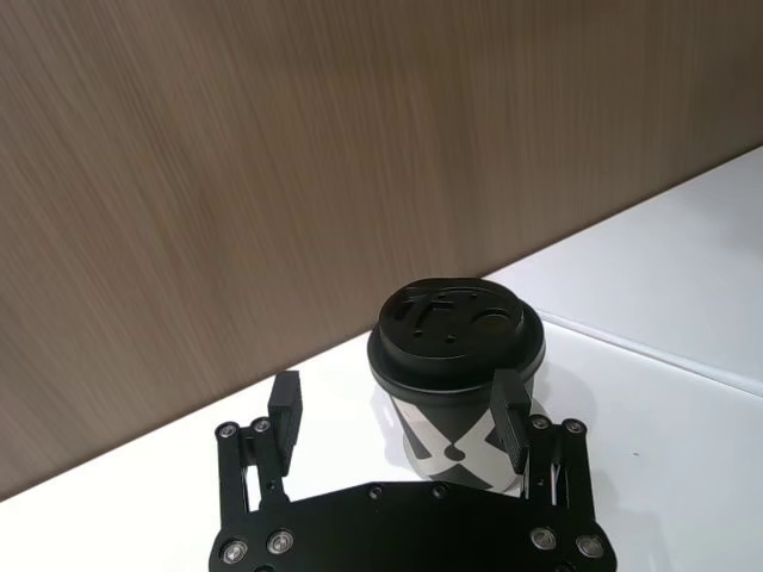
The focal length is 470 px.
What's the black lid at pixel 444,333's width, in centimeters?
8.1 centimeters
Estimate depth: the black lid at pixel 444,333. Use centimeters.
21.4 centimeters
